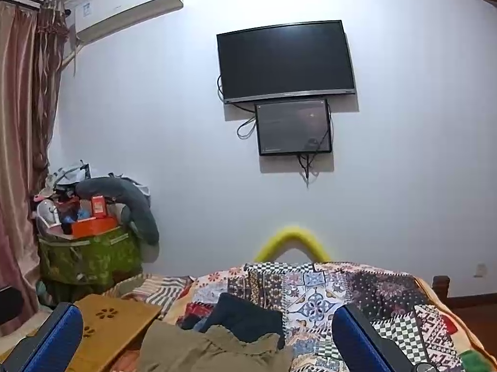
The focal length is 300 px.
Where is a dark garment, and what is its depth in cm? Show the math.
Pixel: (248, 322)
Edges: (212, 311), (283, 329)
Size in pixels = sqrt((283 - 212)**2 + (329 - 311)**2) = 73 px
Actual size ~ 18.5 cm
Depth = focal length * actual size / size in pixels = 300 * 18.5 / 73 = 76.0 cm
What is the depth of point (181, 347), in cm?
59.0
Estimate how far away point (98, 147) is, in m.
2.002
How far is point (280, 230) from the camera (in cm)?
168.4
